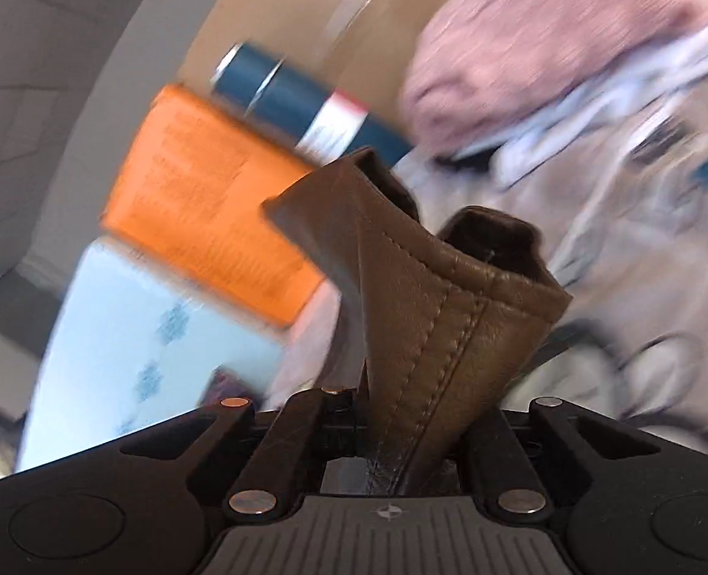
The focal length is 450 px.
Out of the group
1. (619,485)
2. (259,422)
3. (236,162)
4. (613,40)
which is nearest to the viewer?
(619,485)

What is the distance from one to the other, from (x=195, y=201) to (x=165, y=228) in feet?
0.184

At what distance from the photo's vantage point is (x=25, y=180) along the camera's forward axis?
3.167 metres

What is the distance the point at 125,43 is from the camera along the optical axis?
337.5cm

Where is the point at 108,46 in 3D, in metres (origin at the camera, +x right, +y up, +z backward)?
(-2.273, 2.115, -3.282)

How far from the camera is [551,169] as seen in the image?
22.5cm

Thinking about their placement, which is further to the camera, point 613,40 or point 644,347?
point 613,40

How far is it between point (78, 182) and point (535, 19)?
4.570 meters

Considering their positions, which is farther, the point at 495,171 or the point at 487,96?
the point at 495,171

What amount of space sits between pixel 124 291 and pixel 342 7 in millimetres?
404

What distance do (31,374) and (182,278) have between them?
337.9 cm

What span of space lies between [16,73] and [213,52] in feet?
9.623

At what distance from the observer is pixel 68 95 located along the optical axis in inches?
122.37

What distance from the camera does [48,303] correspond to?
3.695m

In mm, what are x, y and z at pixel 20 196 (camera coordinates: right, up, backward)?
(-2987, 738, -3209)

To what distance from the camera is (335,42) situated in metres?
0.434

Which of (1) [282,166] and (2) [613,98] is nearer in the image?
(2) [613,98]

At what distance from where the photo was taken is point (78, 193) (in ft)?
12.378

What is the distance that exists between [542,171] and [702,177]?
0.111 m

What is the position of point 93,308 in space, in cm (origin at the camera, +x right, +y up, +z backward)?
(-31.9, -3.0, -49.3)

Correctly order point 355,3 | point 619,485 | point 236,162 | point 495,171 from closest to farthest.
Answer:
1. point 619,485
2. point 495,171
3. point 355,3
4. point 236,162

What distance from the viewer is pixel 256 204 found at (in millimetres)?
523

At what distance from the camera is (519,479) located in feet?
0.199
